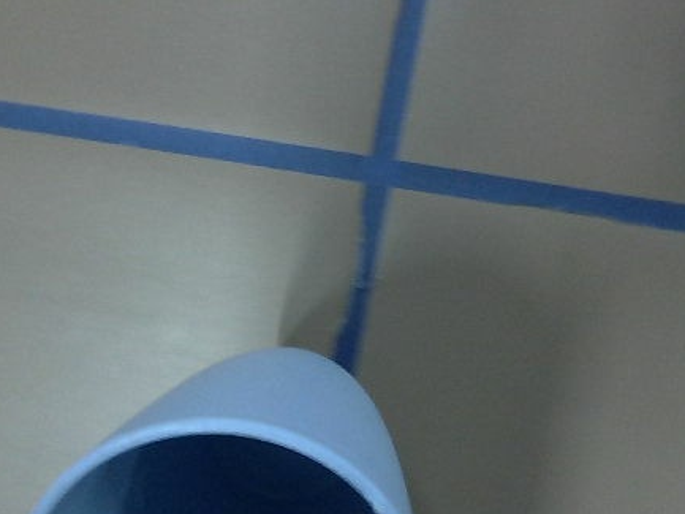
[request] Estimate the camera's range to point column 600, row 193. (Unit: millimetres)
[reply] I'd say 259 millimetres.
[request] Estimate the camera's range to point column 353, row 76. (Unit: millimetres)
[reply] I'd say 263 millimetres.
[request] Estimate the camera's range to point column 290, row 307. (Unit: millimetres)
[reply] I'd say 277 millimetres.
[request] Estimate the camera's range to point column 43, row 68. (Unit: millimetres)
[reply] I'd say 274 millimetres.
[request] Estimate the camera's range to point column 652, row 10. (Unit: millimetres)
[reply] I'd say 250 millimetres.
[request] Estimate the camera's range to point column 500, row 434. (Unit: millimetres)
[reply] I'd say 275 millimetres.
